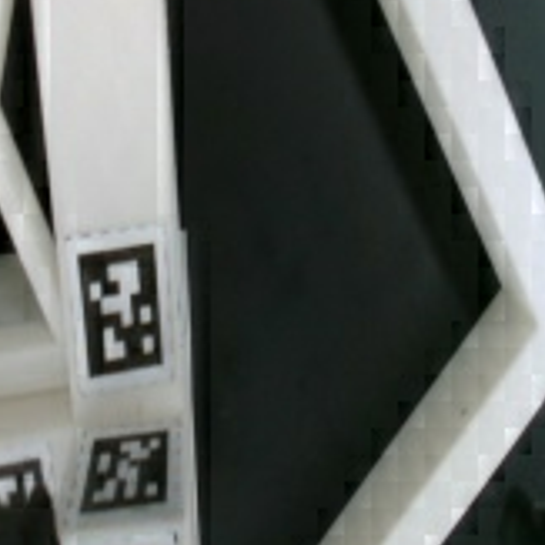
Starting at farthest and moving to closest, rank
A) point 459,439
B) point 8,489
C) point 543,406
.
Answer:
point 543,406
point 459,439
point 8,489

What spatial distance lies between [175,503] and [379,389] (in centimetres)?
16.4

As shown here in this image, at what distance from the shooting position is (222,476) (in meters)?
0.267

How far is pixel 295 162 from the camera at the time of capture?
0.244 m

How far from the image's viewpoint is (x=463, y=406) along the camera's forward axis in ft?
0.845

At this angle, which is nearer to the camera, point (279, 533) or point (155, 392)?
point (155, 392)

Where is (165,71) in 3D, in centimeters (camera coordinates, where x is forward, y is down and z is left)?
(13.7, -3.0, 2.8)

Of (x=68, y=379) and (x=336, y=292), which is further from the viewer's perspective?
(x=336, y=292)

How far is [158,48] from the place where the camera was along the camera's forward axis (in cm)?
13.4

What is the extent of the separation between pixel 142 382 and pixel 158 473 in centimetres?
1.8

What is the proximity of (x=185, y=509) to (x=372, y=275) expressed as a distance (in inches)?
6.08

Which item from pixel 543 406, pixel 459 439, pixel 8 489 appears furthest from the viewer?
pixel 543 406

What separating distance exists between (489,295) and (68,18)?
217 millimetres

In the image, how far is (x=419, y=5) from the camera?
210 millimetres

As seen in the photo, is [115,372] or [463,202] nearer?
[115,372]

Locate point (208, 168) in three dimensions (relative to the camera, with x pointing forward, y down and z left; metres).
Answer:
(0.238, -0.027, 0.029)

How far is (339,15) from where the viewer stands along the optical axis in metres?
0.235

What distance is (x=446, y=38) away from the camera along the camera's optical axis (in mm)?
214

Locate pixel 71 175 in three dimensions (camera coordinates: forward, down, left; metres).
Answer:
(0.134, -0.014, 0.052)

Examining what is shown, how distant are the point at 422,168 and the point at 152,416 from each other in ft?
0.516

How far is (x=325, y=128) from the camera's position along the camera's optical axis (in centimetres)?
24.3

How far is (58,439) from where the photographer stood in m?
0.144

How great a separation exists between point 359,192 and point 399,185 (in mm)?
19
